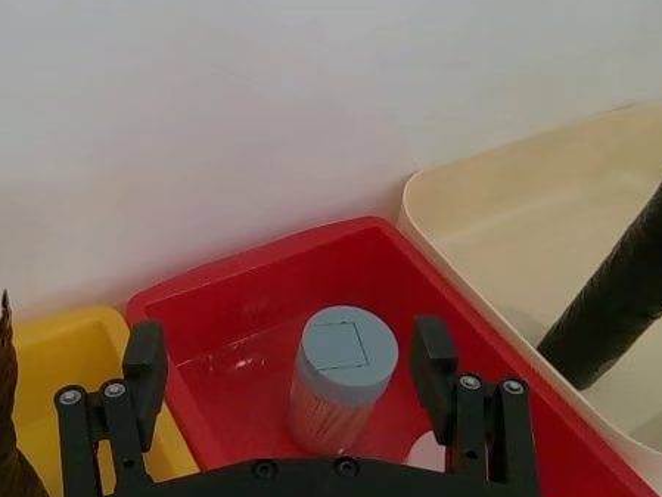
Query: Using depth, how far is point (x=140, y=58) from point (x=189, y=413) (inches)?
Result: ~6.4 inches
Query: From where this photo was taken, how far away is point (x=19, y=208) (inches)?
Result: ~10.2 inches
Query: Does point (x=189, y=413) lie farther from the camera than point (x=210, y=173)? Answer yes or no.
Result: no
Query: Any idea how far point (x=19, y=208) is from point (x=359, y=344) (inches)?
Result: ~6.9 inches
